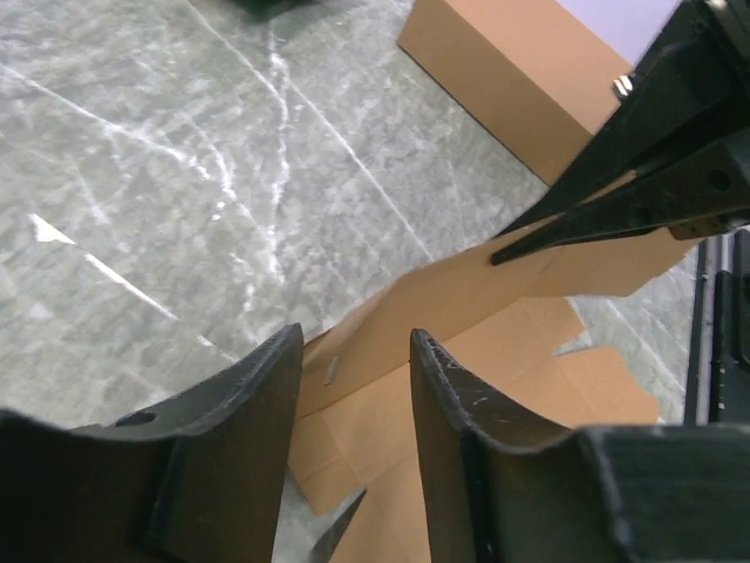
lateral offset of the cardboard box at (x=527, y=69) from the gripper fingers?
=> 139mm to the right
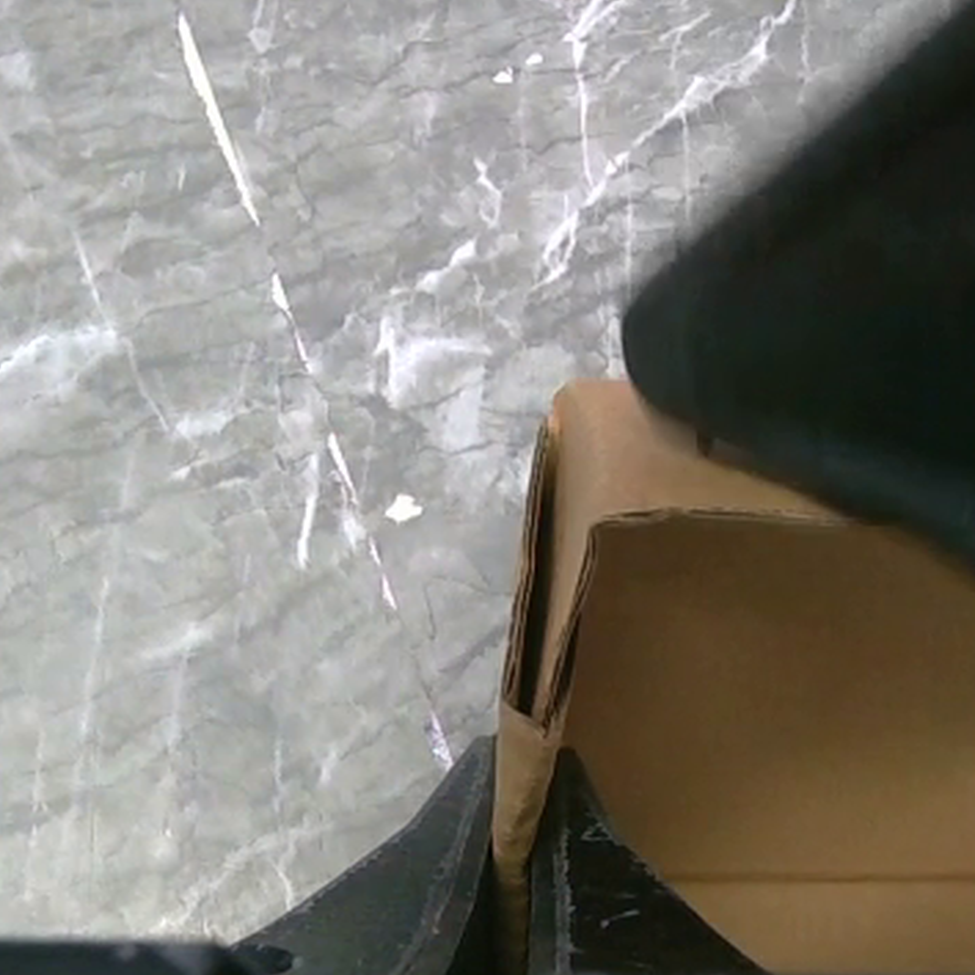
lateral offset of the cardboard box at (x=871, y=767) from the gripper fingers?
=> 54mm to the right
